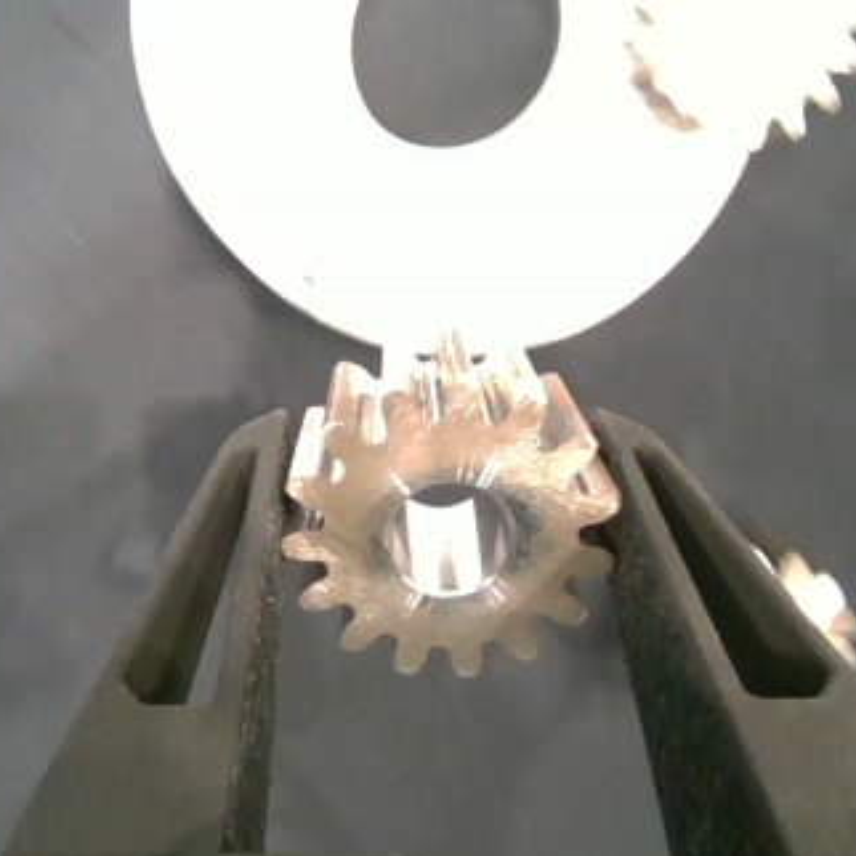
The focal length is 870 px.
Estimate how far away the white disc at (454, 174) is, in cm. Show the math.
Real span ≈ 13.0 cm
Edges: (174, 174), (737, 174)
Span in the image = 737 - 174 = 563 px
Distance = focal length · real span / span in the image = 870 · 13.0 / 563 = 20.1 cm
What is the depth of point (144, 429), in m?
0.22
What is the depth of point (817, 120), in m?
0.20
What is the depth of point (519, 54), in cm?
19.2
